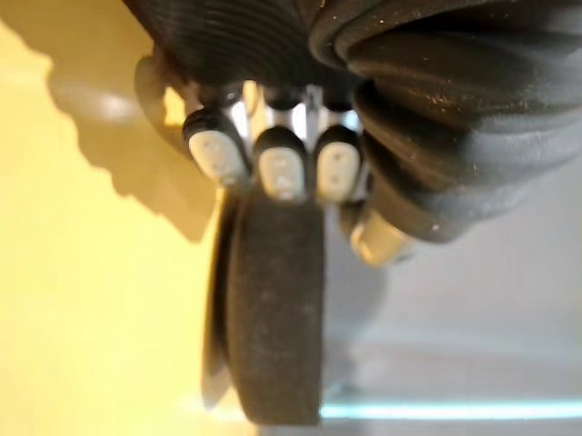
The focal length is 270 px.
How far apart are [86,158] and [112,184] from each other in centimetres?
1.7

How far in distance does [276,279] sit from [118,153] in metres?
0.090

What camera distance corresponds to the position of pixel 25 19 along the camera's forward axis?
0.090m

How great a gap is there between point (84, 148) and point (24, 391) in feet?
0.308

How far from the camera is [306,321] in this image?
0.413 ft

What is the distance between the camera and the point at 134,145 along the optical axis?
12.1 centimetres

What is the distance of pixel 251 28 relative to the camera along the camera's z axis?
7.4 cm

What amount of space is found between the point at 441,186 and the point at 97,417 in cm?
15.6

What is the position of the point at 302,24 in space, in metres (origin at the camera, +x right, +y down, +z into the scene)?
(0.001, -0.052, 0.071)

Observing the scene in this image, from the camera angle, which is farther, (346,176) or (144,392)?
(144,392)

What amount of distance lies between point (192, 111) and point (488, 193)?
9.5 cm

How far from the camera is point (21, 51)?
0.091 m

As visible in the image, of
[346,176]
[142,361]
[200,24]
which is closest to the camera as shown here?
[200,24]

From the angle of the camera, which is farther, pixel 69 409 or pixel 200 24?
pixel 69 409

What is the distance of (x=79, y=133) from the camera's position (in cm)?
11.0

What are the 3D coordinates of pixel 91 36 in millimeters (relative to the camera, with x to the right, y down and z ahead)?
(-80, -74, 105)

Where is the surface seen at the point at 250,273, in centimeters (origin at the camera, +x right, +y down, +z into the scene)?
(-2.0, 1.9, 11.2)

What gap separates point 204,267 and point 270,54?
0.106 metres

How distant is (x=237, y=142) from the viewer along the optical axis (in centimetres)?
9.9

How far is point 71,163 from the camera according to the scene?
11.0 centimetres

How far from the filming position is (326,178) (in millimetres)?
102

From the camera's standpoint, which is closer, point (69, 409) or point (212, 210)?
point (69, 409)

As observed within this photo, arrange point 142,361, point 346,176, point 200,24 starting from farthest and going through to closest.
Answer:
point 142,361
point 346,176
point 200,24
